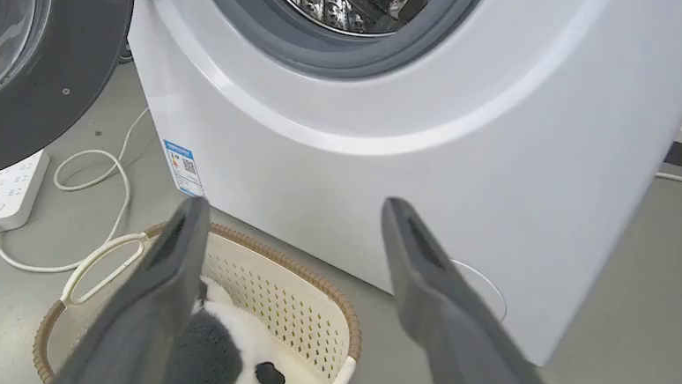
range to the washing machine door at column 74, row 92 (cm)	45.7
proximity winner the power strip at column 7, row 194 vs the spot at pixel column 554, row 82	spot at pixel column 554, row 82
the power strip at column 7, row 194 distance from the washing machine door at column 74, row 92 (cm)	45.7
the spot at pixel column 107, row 115 compared to the spot at pixel column 25, row 144, nearer	spot at pixel column 25, row 144
distance the spot at pixel column 556, row 354 to the spot at pixel column 77, row 108 (cm)	64.2
Euclidean distance the spot at pixel column 25, row 144 to the spot at pixel column 554, row 82 (cm)	52.2
the spot at pixel column 556, row 354 rearward offset from the spot at pixel column 282, row 77 (cm)	7.8
